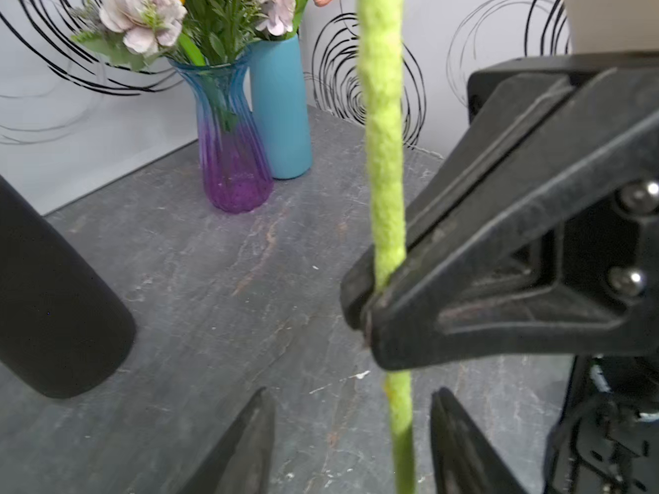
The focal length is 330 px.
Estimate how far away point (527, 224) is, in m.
0.067
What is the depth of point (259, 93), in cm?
49.7
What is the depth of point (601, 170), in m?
0.063
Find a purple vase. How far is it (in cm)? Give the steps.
Position in the image: (236, 173)
Opposite edges: (210, 65), (240, 211)
Size in the image = √((240 − 210)² + (211 − 65)²) = 149 px
Real size ≈ 20.7 cm
Distance from the camera = focal length × real size / size in the image = 330 × 20.7 / 149 = 45.8 cm
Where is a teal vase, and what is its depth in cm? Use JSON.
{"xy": [279, 105], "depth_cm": 50.4}
